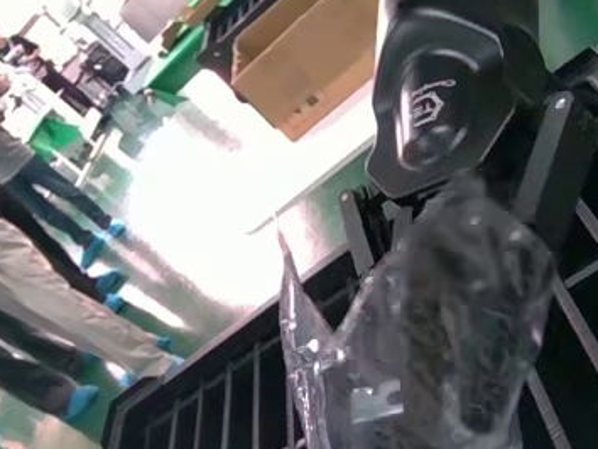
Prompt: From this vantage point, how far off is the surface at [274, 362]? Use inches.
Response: Maybe 24 inches.

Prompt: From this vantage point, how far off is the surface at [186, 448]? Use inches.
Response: Maybe 25 inches.

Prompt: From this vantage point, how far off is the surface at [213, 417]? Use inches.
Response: Maybe 25 inches.

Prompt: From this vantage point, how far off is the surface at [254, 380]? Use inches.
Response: Maybe 24 inches.

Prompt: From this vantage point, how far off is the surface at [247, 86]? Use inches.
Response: Maybe 48 inches.

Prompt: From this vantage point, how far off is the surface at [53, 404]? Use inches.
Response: Maybe 110 inches.

